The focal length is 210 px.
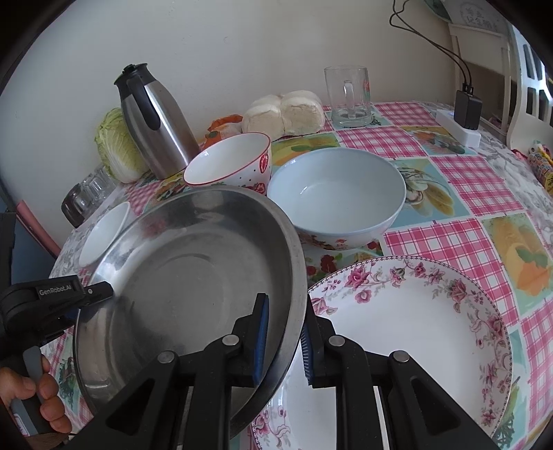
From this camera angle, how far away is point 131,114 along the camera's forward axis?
0.294 m

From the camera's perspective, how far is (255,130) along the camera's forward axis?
0.334 m

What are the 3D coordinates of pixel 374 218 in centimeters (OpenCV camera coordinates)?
(7.7, -2.1, 16.2)

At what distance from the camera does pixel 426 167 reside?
0.225 meters

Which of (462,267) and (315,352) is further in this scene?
(462,267)

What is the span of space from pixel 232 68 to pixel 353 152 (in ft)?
1.482

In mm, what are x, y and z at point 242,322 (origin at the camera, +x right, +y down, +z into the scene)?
(-18, 37, 93)

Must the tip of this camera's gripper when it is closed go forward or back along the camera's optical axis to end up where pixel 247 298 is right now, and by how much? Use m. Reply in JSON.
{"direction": "forward", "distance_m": 0.025}

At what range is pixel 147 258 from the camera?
0.672 ft

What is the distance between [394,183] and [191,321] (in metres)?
0.202

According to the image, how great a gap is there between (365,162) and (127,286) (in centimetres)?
28.1

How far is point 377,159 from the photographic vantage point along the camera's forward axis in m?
0.172

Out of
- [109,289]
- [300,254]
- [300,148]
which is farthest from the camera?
[300,148]

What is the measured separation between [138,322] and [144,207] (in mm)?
263

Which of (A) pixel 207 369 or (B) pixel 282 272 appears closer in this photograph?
(A) pixel 207 369

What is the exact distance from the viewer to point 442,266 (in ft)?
0.389

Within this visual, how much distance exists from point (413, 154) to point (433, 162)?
0.107 feet

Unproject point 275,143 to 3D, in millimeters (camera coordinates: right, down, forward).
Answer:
(-9, -181, 351)

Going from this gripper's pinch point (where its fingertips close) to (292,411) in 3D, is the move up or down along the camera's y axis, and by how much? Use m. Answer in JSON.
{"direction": "down", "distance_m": 0.072}

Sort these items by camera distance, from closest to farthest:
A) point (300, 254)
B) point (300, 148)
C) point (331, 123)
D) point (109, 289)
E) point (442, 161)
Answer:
point (300, 254)
point (109, 289)
point (442, 161)
point (300, 148)
point (331, 123)

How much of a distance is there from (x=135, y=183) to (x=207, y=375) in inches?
23.39

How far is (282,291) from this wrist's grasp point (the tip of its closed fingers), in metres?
0.008

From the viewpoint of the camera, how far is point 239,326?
92mm

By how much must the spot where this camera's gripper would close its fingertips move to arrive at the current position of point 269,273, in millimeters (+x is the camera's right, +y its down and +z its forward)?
(-9, -15, 24)

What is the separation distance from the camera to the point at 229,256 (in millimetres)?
181

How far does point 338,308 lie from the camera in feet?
0.473

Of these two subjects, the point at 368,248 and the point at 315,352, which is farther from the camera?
the point at 368,248
